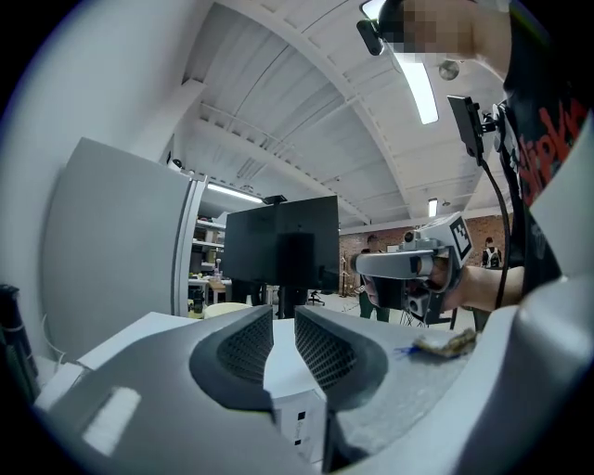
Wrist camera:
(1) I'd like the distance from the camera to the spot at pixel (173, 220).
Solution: Approx. 16.2 in.
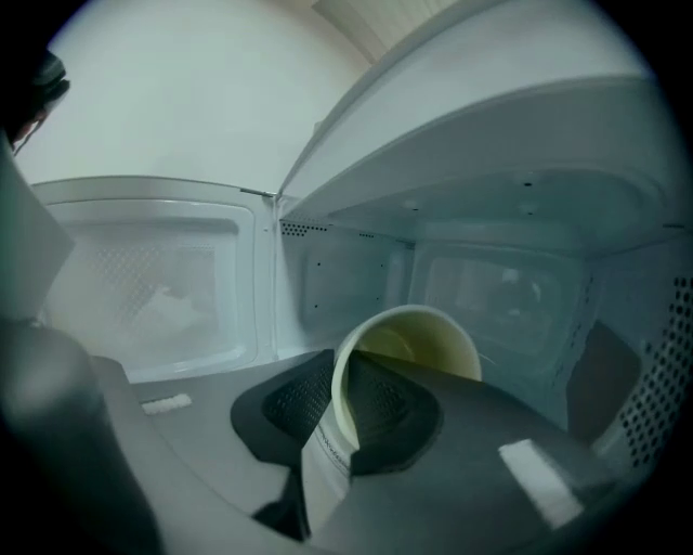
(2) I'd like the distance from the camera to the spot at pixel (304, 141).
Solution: Approx. 25.8 in.
